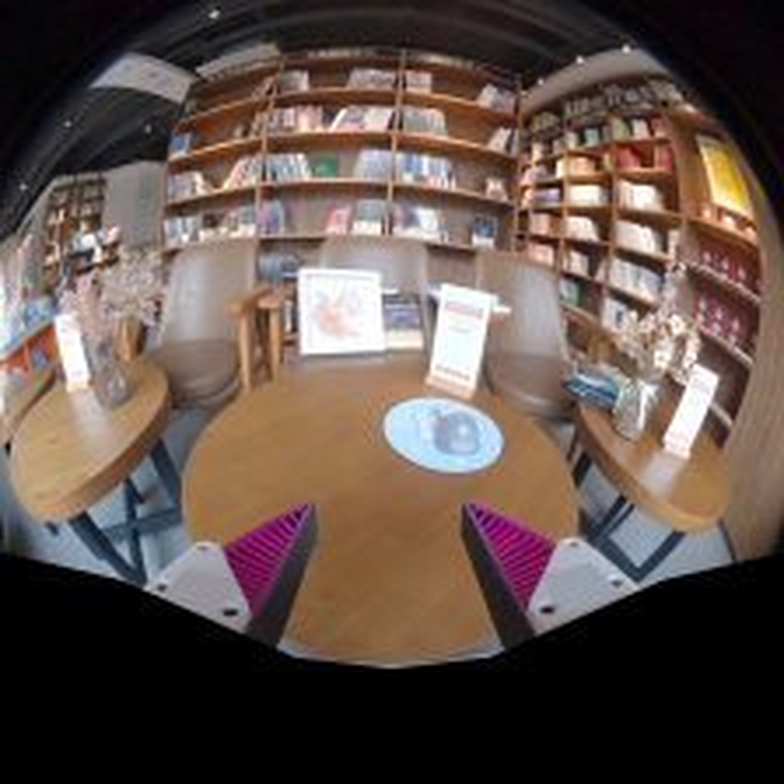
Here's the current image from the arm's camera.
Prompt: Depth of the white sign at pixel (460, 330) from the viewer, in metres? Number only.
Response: 0.586

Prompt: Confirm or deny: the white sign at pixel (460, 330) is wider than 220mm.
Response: no

